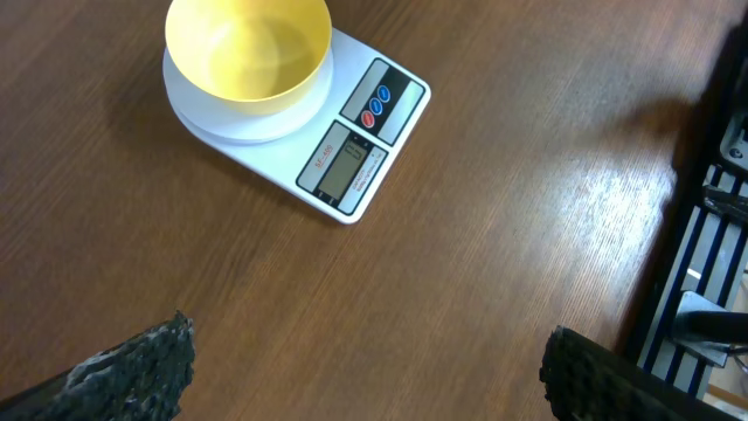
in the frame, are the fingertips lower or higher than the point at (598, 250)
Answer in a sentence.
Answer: The fingertips are lower in the frame.
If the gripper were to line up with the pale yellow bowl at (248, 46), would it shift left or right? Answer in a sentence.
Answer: It's left for the pale yellow bowl.
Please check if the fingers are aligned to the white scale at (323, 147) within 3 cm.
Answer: No.
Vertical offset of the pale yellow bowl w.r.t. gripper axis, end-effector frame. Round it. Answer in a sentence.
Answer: Move 6 cm up.
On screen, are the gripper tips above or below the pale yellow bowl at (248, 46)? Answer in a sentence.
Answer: In the picture, the gripper tips are below the pale yellow bowl at (248, 46).
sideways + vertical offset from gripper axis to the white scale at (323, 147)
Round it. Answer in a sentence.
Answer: It's 4 cm left and 2 cm down in the gripper's frame.
